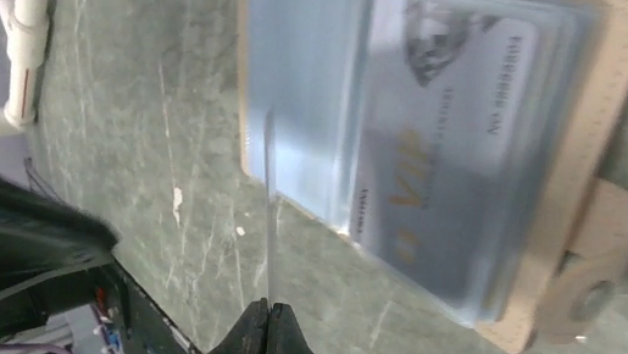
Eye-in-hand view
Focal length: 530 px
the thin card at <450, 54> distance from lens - 14 centimetres
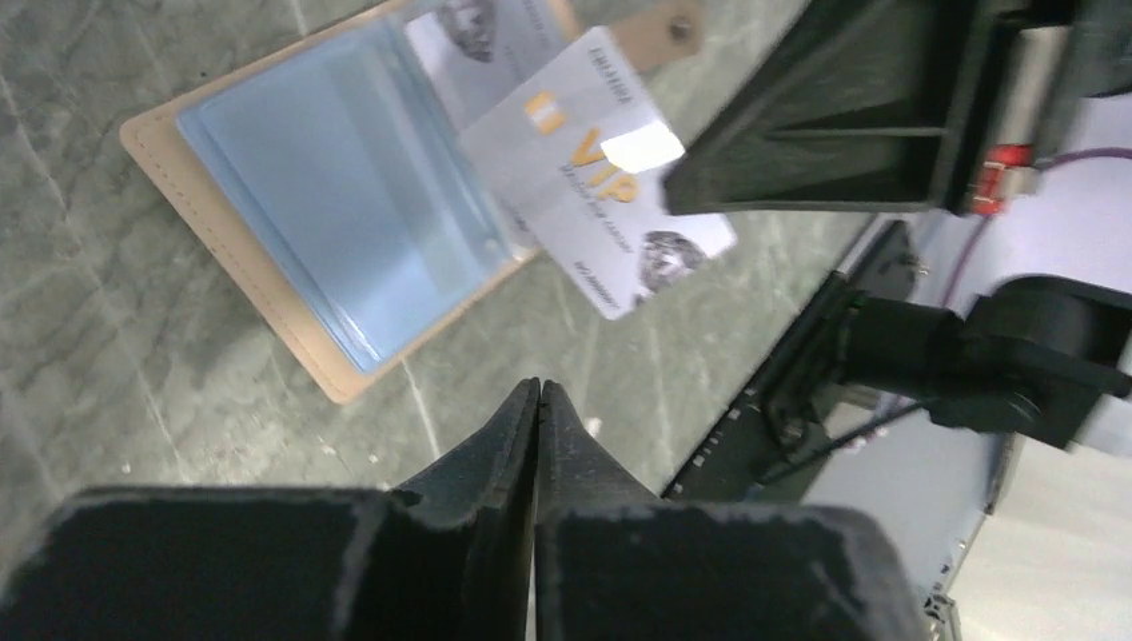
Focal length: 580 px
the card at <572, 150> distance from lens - 18 centimetres
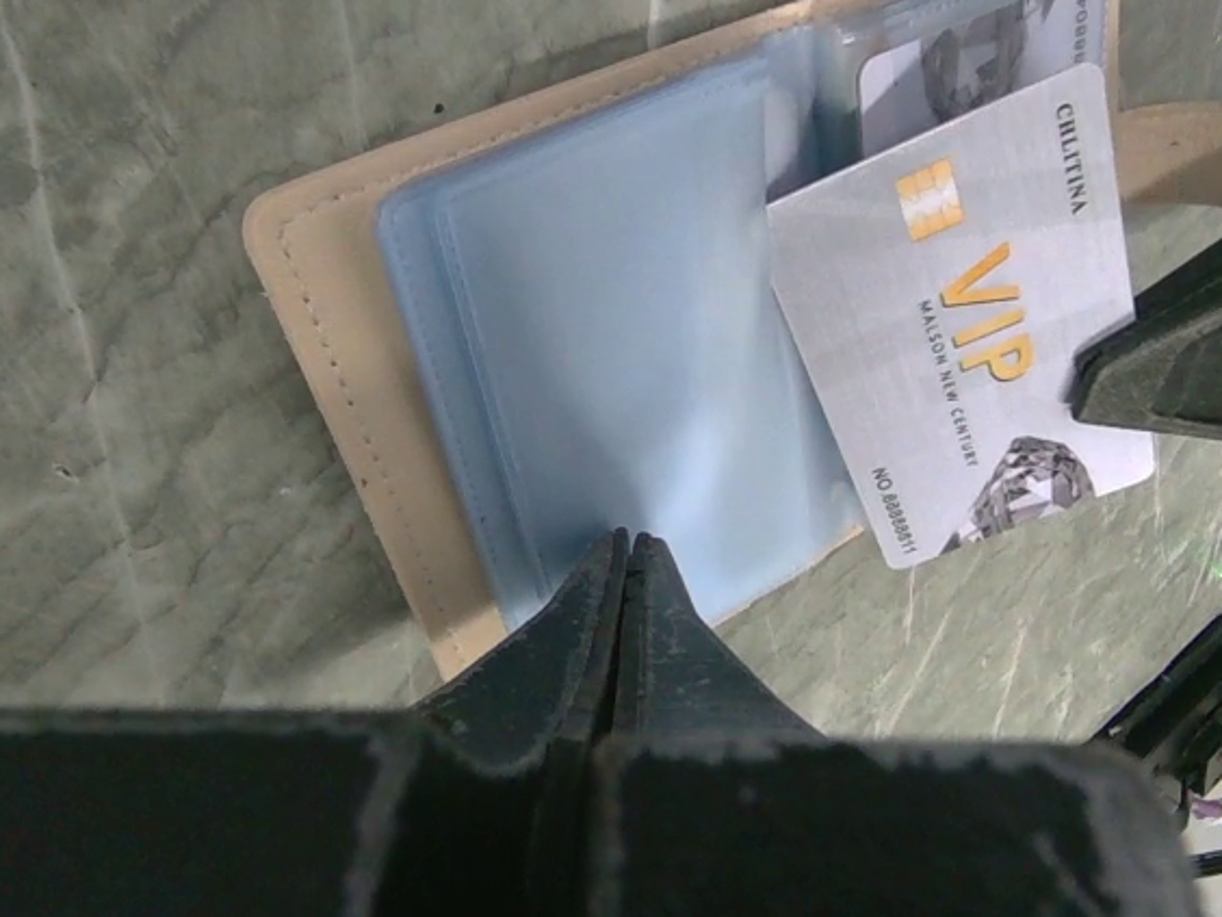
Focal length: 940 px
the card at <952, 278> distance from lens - 15 centimetres
